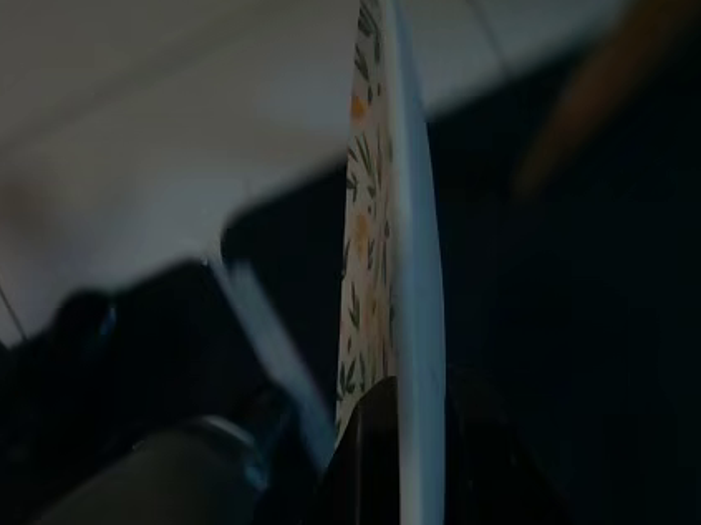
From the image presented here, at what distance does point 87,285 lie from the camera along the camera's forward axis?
0.69 m

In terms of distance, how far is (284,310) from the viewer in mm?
674

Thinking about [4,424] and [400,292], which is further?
[4,424]

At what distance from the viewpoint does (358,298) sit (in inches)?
5.64

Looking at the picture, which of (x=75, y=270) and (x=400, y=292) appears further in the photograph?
(x=75, y=270)

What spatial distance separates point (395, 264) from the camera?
83mm

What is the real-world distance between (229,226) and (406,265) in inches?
25.12

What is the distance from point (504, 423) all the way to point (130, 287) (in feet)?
2.14

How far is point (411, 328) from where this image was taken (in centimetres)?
7.8

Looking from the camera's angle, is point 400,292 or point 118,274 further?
point 118,274

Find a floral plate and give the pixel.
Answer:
(385, 265)

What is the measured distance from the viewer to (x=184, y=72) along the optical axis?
74.6 centimetres

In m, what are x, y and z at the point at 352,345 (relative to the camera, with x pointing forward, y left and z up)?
(0.150, -0.001, -0.019)

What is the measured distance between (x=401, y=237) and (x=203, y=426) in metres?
0.31

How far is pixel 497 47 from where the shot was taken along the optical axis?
79.6cm

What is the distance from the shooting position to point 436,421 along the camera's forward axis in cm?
7.6

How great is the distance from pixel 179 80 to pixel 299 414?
1.269 ft

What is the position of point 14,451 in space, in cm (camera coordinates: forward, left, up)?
(62.2, 31.2, -17.6)
